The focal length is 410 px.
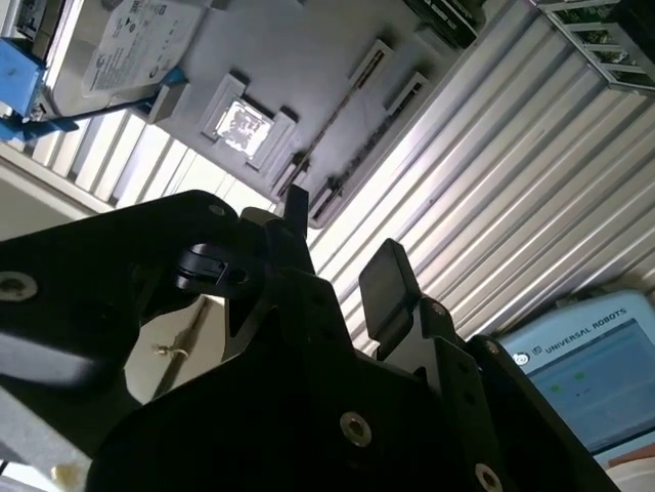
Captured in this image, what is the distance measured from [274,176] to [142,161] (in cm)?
12.0

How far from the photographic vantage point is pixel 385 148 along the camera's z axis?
0.337 metres

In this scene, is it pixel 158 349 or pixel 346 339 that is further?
pixel 158 349

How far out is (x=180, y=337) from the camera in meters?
0.584

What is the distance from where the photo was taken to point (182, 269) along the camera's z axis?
9.6 cm

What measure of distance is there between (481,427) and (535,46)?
0.322 metres

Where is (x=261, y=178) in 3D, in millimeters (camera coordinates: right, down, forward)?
(-57, -58, 351)

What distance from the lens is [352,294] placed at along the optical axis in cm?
41.6

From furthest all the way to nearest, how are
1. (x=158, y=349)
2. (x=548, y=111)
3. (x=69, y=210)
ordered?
(x=158, y=349) → (x=69, y=210) → (x=548, y=111)

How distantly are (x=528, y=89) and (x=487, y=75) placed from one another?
0.036 m

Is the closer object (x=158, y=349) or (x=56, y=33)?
(x=56, y=33)

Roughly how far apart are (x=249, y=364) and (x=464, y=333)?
1.310ft

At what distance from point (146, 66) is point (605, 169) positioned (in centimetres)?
37.1

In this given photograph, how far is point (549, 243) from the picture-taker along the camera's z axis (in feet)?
1.255

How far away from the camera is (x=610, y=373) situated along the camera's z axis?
1.353 feet

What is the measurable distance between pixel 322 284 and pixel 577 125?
0.331 m

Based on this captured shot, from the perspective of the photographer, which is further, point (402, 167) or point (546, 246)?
point (546, 246)

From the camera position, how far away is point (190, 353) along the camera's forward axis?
56.8 centimetres

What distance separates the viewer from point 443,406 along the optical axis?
0.077 meters

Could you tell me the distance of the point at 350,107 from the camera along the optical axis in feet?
1.055

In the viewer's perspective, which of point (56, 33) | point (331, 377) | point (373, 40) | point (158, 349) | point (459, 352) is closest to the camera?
point (331, 377)

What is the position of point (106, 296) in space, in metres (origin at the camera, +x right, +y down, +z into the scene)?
(-0.039, 0.009, 0.071)

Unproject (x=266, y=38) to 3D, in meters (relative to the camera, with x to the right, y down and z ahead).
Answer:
(-0.045, -0.155, 0.302)
